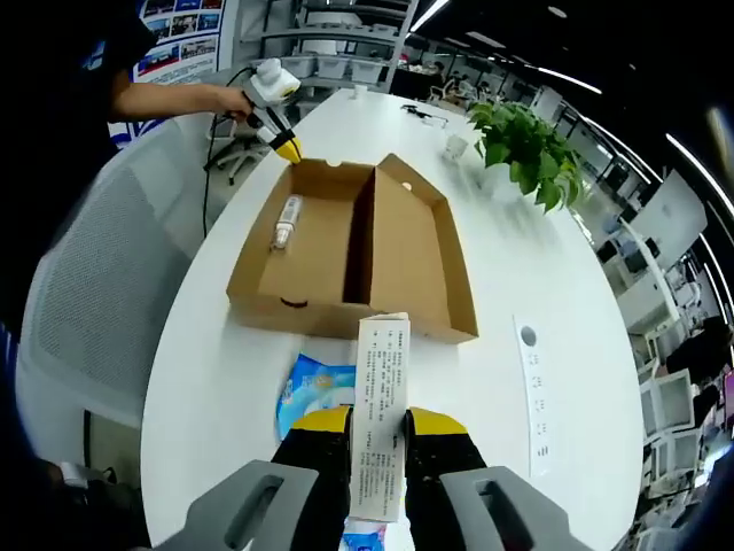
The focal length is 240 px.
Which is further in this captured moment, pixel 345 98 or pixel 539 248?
pixel 345 98

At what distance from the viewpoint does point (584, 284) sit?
0.535m

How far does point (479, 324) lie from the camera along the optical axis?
36.8cm

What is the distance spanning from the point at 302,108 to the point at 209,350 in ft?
8.662

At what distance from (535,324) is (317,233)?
0.436 m

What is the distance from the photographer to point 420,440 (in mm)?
76

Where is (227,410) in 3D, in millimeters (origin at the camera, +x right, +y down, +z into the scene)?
(-179, 137, 224)

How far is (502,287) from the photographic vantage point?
0.428 meters

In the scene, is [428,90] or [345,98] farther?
[428,90]

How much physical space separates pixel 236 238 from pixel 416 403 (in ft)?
1.244

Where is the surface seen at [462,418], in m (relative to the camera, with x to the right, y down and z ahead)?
(0.113, 0.165, 0.283)

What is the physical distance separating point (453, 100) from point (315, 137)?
5.566m

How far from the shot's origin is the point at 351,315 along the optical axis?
24.7 cm

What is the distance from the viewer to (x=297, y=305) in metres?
0.235

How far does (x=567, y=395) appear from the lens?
33.0 cm

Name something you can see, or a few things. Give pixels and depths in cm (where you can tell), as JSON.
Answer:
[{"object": "white paper strip", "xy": [530, 390], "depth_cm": 32.2}, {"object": "potted plant", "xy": [522, 144], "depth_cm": 42.1}, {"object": "small white cup", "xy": [455, 146], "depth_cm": 64.4}, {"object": "clear plastic bottle", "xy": [287, 220]}, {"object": "long white printed packet", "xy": [379, 402], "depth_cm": 11.1}, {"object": "grey chair", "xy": [103, 287]}]

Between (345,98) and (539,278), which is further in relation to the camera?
(345,98)

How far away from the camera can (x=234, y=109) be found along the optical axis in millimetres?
256
